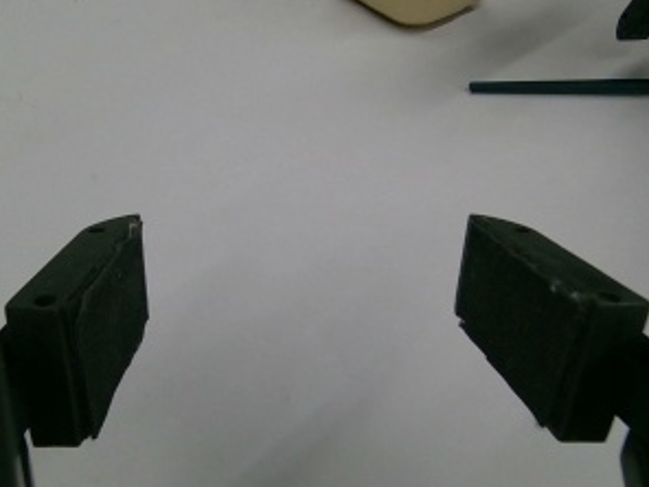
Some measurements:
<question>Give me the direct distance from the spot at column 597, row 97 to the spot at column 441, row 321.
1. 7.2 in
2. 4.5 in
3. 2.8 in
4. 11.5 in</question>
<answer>1.</answer>
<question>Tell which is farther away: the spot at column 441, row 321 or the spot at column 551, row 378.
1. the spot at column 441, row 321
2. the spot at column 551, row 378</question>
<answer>1.</answer>
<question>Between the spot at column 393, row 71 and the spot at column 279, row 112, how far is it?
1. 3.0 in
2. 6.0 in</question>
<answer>1.</answer>
